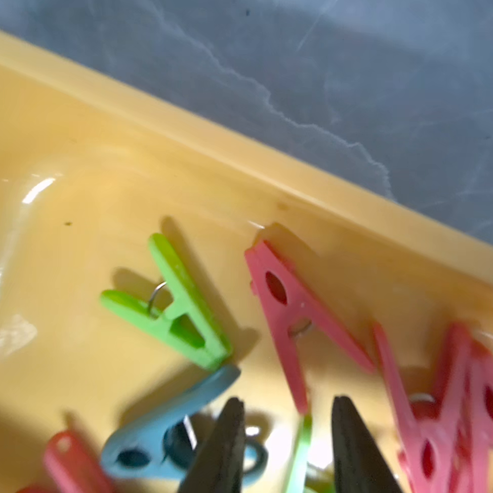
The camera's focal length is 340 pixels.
If the light green peg at pixel (299, 456) is dragged toward the red pegs at pixel (456, 420), which side of the light green peg at pixel (299, 456) leads, right or left? Answer: right
Which arrow key, right or left, moves a cursor on this image from the light green peg at pixel (299, 456) toward the grey-blue peg at pixel (167, 432)? Answer: left
In a mirror-image copy of the picture, is the red pegs at pixel (456, 420) farther left than the grey-blue peg at pixel (167, 432)? Answer: yes
